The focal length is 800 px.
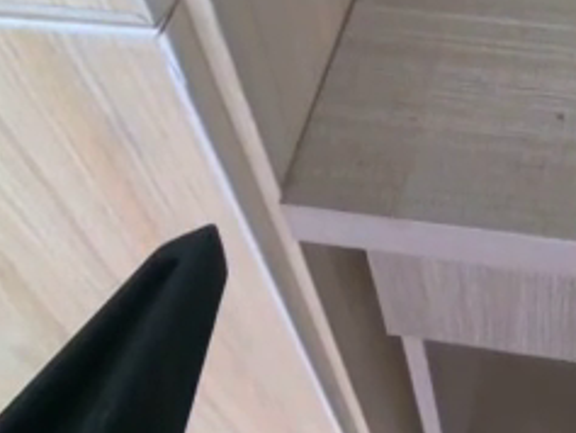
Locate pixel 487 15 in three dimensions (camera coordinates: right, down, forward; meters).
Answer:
(0.093, -0.093, 0.367)

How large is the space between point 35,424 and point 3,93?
21.9 centimetres

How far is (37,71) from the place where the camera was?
0.922ft

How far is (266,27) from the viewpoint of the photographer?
300 mm

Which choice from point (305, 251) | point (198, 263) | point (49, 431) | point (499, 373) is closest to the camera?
point (49, 431)

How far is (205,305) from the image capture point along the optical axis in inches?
4.99

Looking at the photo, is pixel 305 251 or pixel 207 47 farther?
pixel 305 251

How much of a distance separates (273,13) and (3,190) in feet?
0.441

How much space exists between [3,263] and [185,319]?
31.3 centimetres

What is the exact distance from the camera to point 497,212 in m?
0.301

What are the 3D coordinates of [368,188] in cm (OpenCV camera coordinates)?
(3.3, -1.1, 32.1)

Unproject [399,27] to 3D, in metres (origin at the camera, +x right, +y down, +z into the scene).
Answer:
(0.053, -0.087, 0.373)

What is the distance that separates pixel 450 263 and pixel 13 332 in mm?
262

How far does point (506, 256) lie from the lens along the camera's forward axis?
11.91 inches

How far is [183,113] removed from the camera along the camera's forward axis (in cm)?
27.7

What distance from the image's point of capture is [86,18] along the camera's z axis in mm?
254

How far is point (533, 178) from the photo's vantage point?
30.7 cm

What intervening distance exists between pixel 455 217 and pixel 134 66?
0.413ft

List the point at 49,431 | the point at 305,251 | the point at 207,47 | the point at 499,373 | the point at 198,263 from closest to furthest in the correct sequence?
the point at 49,431
the point at 198,263
the point at 207,47
the point at 305,251
the point at 499,373

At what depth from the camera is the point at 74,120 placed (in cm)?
29.7

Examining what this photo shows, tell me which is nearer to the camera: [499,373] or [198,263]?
[198,263]

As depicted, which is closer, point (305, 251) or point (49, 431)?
point (49, 431)

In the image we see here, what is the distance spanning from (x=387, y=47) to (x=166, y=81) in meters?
0.135
